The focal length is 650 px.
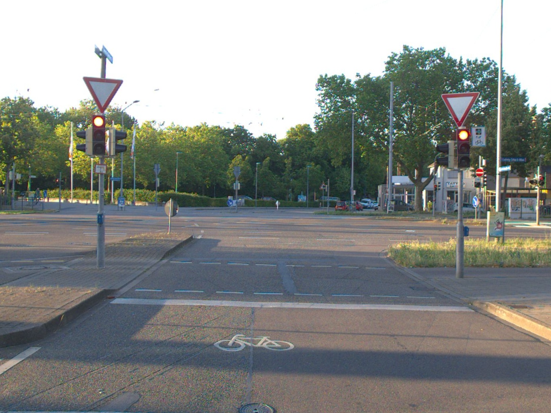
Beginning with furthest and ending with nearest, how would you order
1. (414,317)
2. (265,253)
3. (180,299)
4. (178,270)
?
(265,253) > (178,270) > (180,299) > (414,317)

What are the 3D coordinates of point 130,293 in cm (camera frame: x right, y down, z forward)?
(-243, 139, 1093)

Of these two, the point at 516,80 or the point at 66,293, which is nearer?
the point at 66,293

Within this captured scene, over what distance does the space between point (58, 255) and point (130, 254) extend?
2.20 meters

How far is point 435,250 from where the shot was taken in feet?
65.0

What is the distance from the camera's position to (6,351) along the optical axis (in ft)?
21.8

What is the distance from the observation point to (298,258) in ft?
56.8

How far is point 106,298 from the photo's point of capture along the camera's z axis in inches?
400

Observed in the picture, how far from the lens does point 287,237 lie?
83.3 ft

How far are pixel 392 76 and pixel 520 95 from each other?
12081 mm

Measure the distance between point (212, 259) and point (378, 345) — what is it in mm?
9872

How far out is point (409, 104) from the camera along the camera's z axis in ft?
226

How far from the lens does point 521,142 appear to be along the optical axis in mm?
59033

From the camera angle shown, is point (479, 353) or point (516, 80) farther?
point (516, 80)

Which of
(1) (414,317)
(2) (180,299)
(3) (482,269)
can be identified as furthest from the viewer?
(3) (482,269)

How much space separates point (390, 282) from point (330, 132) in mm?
53955

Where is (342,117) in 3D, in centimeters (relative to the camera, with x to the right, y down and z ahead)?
(683, -866, 6578)

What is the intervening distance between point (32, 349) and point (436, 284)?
8.72 metres

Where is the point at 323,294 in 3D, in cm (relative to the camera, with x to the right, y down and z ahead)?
(85, 147, 1132)

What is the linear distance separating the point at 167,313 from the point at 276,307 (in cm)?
165

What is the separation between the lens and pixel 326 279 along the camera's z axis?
13.4 meters

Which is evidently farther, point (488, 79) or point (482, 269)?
point (488, 79)

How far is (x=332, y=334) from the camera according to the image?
7.80 meters
